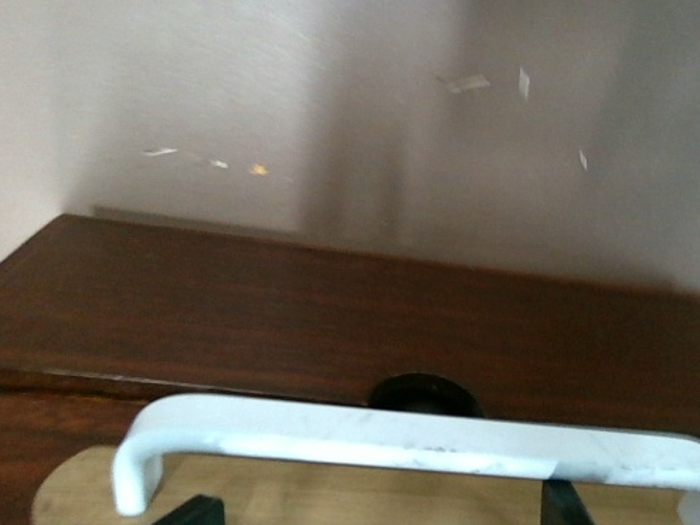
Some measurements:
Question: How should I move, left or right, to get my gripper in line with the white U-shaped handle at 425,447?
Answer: right

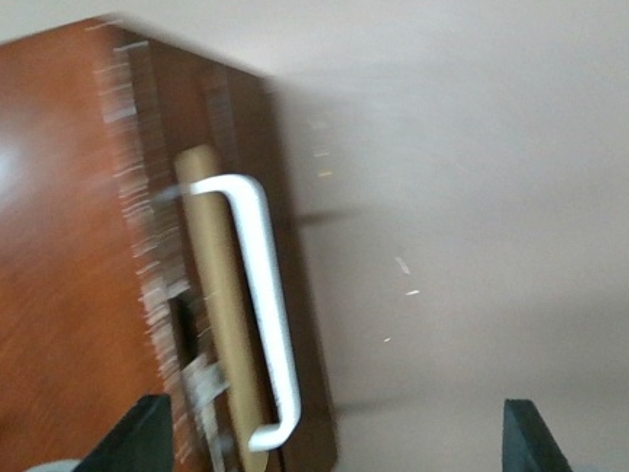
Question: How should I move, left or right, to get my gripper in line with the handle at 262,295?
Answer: left

